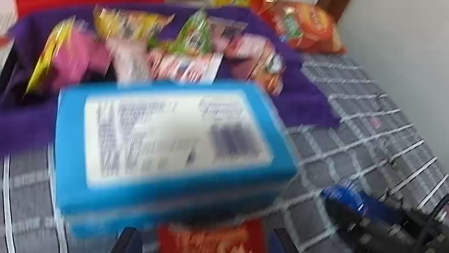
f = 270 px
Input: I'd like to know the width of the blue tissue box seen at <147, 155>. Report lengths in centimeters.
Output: 10 cm or so.
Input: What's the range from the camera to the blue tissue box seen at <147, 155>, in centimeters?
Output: 15 cm from the camera.
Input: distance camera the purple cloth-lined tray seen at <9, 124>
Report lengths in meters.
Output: I'd say 0.17 m.
